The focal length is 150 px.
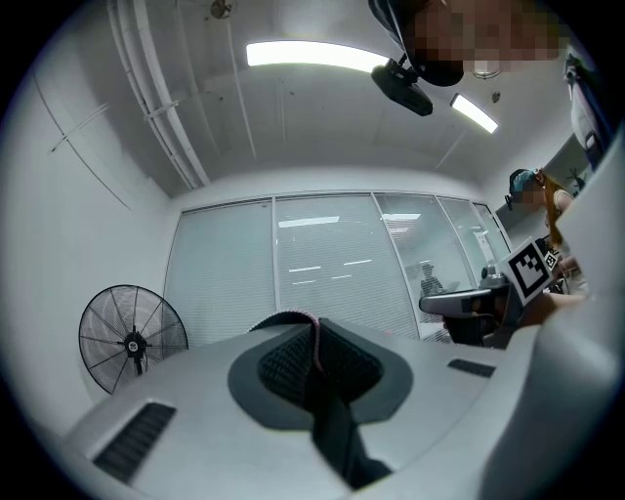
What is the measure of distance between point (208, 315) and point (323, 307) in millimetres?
835

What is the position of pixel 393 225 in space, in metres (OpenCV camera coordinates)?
(0.768, -0.261, 1.283)

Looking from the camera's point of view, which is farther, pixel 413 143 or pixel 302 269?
pixel 413 143

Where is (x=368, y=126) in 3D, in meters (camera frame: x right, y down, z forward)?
(0.733, -1.638, 1.496)

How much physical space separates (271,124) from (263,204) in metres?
1.08

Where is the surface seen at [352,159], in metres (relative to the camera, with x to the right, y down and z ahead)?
(0.478, -1.112, 1.560)

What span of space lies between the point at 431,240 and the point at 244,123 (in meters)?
2.40

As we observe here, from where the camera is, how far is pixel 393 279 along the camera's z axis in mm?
1091

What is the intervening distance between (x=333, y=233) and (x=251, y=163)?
3.935ft

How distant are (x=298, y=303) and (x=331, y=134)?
6.519 feet

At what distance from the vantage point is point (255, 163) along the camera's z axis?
4.638ft

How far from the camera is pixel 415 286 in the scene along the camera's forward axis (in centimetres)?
108.5

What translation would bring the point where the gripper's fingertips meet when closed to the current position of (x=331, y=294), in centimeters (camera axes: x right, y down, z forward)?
(13.1, 24.5, 91.0)

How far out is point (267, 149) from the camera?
150.7cm

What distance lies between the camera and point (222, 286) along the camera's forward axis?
0.97 m

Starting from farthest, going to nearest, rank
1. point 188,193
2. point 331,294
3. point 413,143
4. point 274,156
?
1. point 413,143
2. point 274,156
3. point 188,193
4. point 331,294

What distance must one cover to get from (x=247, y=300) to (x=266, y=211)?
2.442 ft

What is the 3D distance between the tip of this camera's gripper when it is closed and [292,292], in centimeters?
93.5

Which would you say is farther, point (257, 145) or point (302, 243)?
point (257, 145)

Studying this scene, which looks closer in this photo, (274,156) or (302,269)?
(302,269)

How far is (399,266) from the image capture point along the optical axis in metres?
1.14

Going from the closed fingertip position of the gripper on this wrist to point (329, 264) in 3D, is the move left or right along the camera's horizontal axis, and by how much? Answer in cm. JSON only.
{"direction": "right", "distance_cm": 12.4}

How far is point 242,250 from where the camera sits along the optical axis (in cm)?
108.6

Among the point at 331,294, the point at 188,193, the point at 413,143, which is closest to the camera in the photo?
the point at 331,294

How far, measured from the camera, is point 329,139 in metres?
1.64

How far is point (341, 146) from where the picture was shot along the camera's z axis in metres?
1.64

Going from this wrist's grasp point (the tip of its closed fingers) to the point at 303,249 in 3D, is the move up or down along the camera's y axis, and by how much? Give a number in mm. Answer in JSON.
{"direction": "up", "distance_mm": 76}
